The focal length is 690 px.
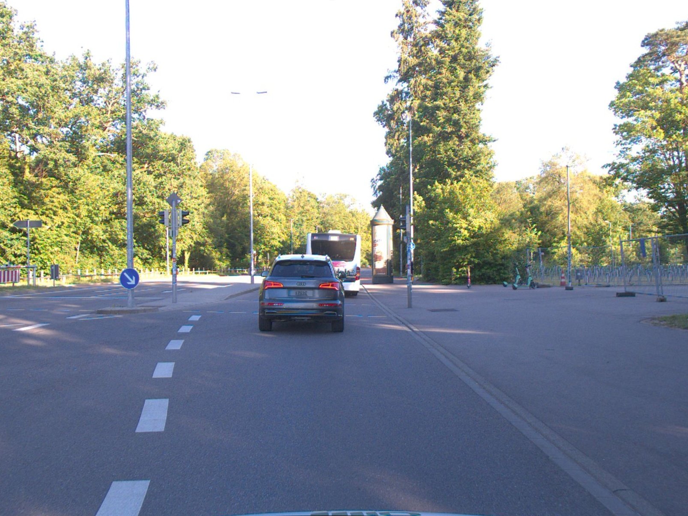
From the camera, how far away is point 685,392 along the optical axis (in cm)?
747

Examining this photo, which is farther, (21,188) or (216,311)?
(21,188)

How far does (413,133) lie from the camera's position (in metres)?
65.6

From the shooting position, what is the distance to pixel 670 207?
6565 centimetres

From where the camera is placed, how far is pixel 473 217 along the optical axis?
4456 cm

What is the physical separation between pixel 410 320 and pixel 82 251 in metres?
55.5

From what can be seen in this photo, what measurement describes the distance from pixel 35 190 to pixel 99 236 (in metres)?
7.39

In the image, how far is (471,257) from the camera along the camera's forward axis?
1688 inches

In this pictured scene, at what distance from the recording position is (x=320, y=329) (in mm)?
14995

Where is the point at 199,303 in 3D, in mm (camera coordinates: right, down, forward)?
(-4855, 1449, 23243)

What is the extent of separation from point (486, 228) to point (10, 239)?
37.0 meters

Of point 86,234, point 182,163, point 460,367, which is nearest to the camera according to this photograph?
point 460,367

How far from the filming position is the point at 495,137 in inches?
2355

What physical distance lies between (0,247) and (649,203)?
192 feet

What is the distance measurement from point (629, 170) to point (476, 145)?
1356cm

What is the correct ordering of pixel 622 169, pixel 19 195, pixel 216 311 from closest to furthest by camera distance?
pixel 216 311, pixel 19 195, pixel 622 169

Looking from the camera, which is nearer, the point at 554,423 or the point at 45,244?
the point at 554,423

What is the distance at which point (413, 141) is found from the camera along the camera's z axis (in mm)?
66709

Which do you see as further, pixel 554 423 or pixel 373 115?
pixel 373 115

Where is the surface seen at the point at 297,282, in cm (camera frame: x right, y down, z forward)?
(-94, 47, 1415)

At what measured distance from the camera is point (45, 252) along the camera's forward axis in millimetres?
54999

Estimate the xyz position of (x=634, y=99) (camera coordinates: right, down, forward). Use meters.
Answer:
(25.62, -13.33, 61.71)

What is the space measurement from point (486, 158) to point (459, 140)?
14.9ft
